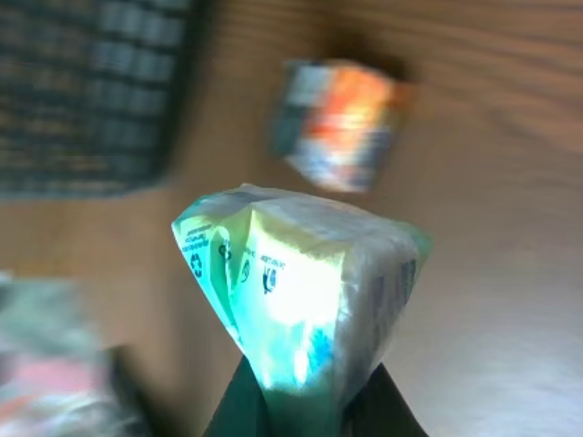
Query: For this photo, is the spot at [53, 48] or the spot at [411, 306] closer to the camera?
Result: the spot at [411, 306]
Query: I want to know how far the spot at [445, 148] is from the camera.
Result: 254 mm
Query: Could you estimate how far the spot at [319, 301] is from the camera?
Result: 70 mm
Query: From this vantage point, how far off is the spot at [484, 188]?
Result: 234 mm
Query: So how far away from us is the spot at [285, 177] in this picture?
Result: 362 mm
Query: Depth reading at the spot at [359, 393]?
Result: 70 mm
